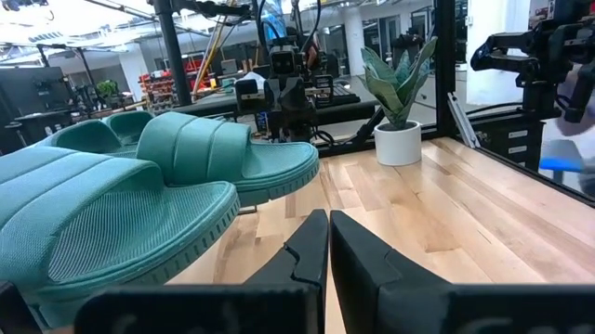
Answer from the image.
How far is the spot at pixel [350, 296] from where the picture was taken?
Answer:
About 7.7 cm
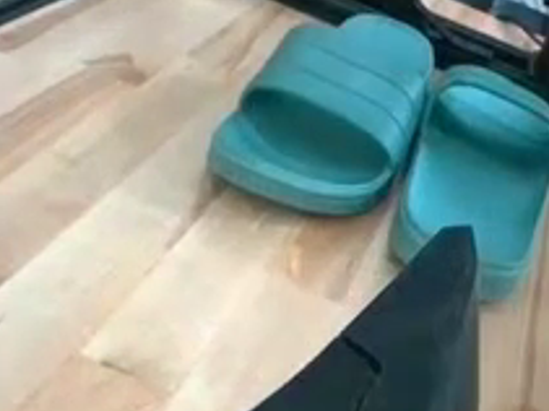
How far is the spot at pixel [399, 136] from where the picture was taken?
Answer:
About 50.5 cm
